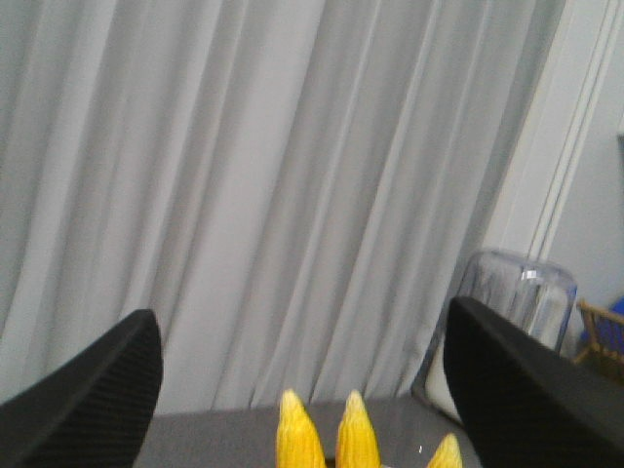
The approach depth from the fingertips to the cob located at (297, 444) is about 24.1 cm.
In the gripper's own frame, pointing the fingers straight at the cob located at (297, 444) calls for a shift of 0.1 cm to the right and 29.4 cm down.
